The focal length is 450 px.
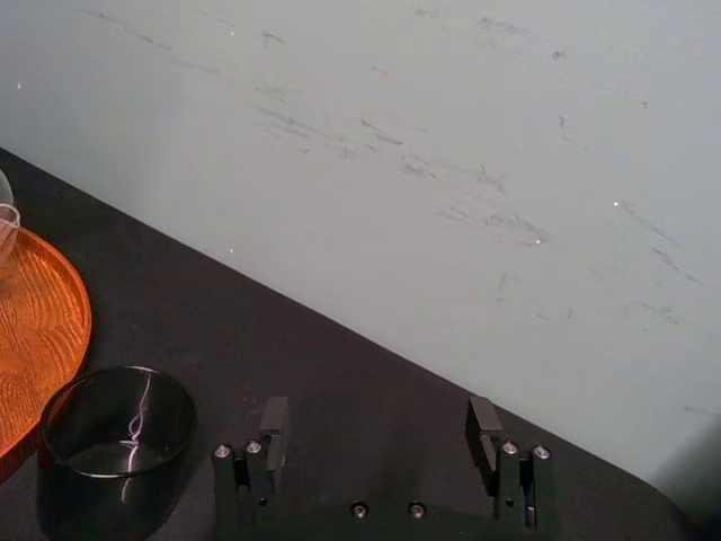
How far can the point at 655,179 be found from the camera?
313 mm

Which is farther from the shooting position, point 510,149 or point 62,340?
point 510,149

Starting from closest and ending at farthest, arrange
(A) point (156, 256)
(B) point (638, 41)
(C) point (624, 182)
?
(B) point (638, 41) < (C) point (624, 182) < (A) point (156, 256)

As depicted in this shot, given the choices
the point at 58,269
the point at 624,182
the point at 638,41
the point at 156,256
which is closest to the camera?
the point at 638,41

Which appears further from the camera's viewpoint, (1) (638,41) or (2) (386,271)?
(2) (386,271)

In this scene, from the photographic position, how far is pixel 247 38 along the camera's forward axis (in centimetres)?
37.2

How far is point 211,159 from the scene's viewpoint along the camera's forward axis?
0.422 m

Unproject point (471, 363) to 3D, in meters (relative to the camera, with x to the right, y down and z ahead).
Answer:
(0.100, 0.079, 0.407)

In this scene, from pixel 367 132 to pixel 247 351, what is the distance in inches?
8.04

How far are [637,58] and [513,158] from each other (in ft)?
0.324

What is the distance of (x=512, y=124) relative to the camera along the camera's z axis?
13.02 inches

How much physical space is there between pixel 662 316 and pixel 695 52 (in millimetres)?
186

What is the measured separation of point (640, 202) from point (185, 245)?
0.415 m

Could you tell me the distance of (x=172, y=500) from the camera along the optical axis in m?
0.219

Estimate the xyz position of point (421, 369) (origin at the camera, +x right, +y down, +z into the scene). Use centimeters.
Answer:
(5.6, 8.7, 42.0)

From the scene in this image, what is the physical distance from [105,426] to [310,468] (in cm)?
12.3

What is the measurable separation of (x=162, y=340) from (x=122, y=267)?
10.4cm

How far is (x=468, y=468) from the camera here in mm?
330

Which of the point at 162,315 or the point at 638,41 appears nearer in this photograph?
the point at 638,41

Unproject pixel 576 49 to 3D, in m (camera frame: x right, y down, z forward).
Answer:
(0.147, -0.157, 0.303)

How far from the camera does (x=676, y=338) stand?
0.345 m

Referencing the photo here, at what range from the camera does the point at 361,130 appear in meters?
0.367

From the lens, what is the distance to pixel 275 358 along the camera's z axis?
36.2 centimetres
